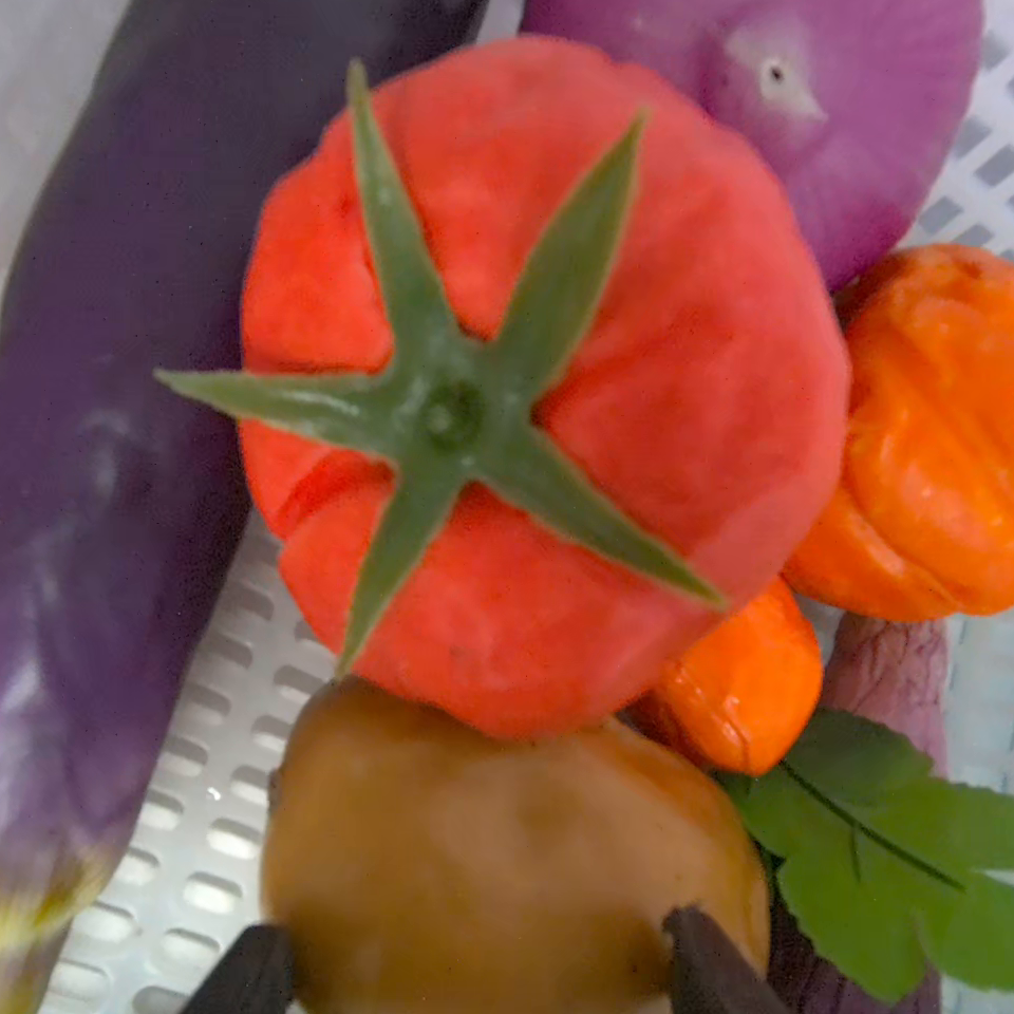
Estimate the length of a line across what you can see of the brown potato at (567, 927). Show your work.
Real span: about 7.3 cm
Opposite edges: (261, 886), (766, 954)
Apparent span = sqrt((766 - 261)^2 + (954 - 886)^2) = 510 px
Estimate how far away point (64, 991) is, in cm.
12.0
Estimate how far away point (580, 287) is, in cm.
6.4
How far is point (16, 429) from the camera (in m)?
0.098
